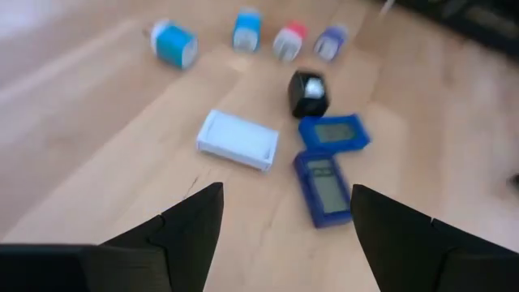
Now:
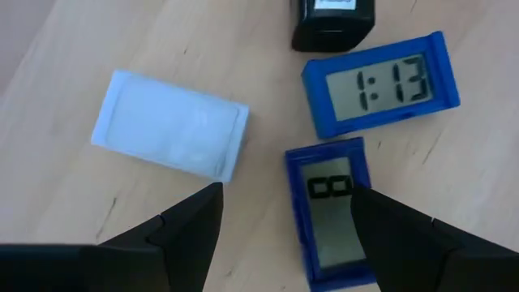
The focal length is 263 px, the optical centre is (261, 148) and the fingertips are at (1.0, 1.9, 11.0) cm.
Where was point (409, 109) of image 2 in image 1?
[349, 141]
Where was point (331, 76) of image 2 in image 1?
[314, 125]
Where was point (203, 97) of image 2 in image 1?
[257, 126]
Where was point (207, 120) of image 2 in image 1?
[259, 135]
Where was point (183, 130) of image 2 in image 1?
[247, 138]
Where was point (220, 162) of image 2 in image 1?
[267, 154]
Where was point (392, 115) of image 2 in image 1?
[342, 143]
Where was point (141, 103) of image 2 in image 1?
[226, 124]
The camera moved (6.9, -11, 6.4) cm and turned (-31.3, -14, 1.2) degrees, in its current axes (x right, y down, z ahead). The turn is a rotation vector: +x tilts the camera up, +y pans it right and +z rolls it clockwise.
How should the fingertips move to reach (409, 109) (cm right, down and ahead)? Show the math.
In image 1: (349, 141)
Lens distortion: small
With the camera's turn undone = (349, 141) rotated by (31.3, 14, -1.2) degrees = (457, -40)
Disparity in y = -40 - 109 = -149 px
Pixels from centre = -40 - 148 = -188 px
Depth = (focal length · move down - pixels from centre · move ahead) / disparity = (263 · (-11) - (-188) · 6.4) / (-149) = (-2893 - (-1203.2)) / (-149) = -1689.8 / (-149) = 11.3 cm
Right of the camera = (x - centre x) · depth / focal length = (409 - 261) · 11.3 / 263 = 6.4 cm
Down from the camera = (y - centre y) · depth / focal length = (109 - 148) · 11.3 / 263 = -1.7 cm
From the fingertips = (right, down, depth) - fingertips = (6.4, -1.7, 11.3) - (1.0, 1.9, 11.0) = (5.4, -3.6, 0.3) cm
Would closing now pinch that exact spot? no
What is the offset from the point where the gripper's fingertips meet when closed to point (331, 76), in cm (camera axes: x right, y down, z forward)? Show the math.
In image 1: (314, 125)
Lens distortion: small
With the camera's turn undone = (314, 125) rotated by (31.3, 14, -1.2) degrees = (409, -61)
Disparity in y = -61 - 76 = -137 px
Pixels from centre = -61 - 148 = -209 px
Depth = (focal length · move down - pixels from centre · move ahead) / disparity = (263 · (-11) - (-209) · 6.4) / (-137) = (-2893 - (-1337.6)) / (-137) = -1555.4 / (-137) = 11.4 cm
Right of the camera = (x - centre x) · depth / focal length = (331 - 261) · 11.4 / 263 = 3.0 cm
Down from the camera = (y - centre y) · depth / focal length = (76 - 148) · 11.4 / 263 = -3.1 cm
From the fingertips = (right, down, depth) - fingertips = (3.0, -3.1, 11.4) - (1.0, 1.9, 11.0) = (2.0, -5.0, 0.4) cm
Would closing now pinch that exact spot? no
